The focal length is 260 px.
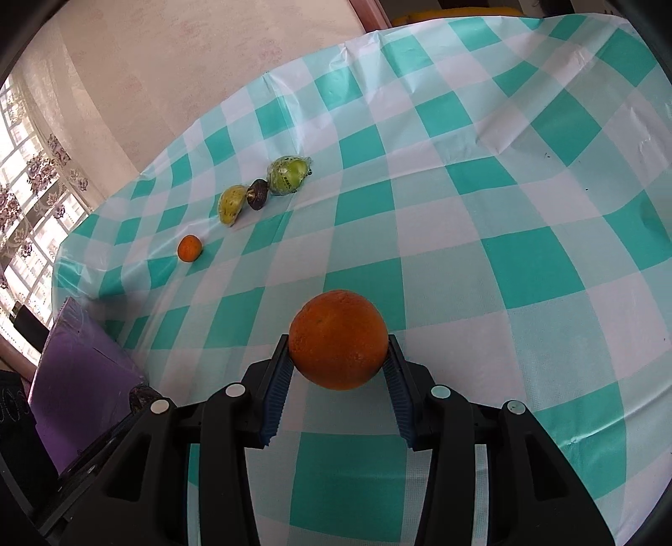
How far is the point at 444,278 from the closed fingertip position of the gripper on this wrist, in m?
0.077

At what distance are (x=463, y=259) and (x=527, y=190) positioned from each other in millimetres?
98

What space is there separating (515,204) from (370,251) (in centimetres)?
12.3

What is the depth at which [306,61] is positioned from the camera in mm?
283

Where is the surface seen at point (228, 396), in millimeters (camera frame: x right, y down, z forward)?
(-36, 39, 74)

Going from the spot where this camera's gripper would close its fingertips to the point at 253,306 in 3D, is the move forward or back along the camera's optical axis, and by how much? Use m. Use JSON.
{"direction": "forward", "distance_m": 0.080}

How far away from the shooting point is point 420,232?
18.4 centimetres

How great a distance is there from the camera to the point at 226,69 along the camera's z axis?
56.0cm

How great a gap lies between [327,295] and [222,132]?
405 mm

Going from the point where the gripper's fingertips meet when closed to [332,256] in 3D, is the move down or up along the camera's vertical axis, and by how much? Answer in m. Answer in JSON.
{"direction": "up", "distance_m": 0.055}

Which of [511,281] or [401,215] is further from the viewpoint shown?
[401,215]

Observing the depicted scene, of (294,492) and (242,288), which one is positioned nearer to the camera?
(294,492)

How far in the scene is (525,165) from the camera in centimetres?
17.6

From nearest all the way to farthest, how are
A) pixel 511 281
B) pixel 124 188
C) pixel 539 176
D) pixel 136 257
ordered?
pixel 511 281, pixel 539 176, pixel 136 257, pixel 124 188

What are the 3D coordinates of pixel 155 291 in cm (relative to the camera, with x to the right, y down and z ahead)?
(-29.5, 2.0, 34.5)

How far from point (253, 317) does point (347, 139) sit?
26.2 cm

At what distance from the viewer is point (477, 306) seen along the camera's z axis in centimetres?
12.9

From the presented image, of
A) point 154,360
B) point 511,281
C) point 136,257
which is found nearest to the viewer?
point 511,281

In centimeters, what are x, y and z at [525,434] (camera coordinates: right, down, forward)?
(5.5, 4.5, 5.0)

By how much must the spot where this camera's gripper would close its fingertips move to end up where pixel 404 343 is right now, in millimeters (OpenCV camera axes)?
(35, -1, 6)

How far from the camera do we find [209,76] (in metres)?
0.575

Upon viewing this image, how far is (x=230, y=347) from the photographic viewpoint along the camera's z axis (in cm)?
18.8

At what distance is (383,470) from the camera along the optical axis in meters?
0.095

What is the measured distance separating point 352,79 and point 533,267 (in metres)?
0.336

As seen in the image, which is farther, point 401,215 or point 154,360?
point 154,360

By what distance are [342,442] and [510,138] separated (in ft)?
0.949

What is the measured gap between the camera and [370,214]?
0.733ft
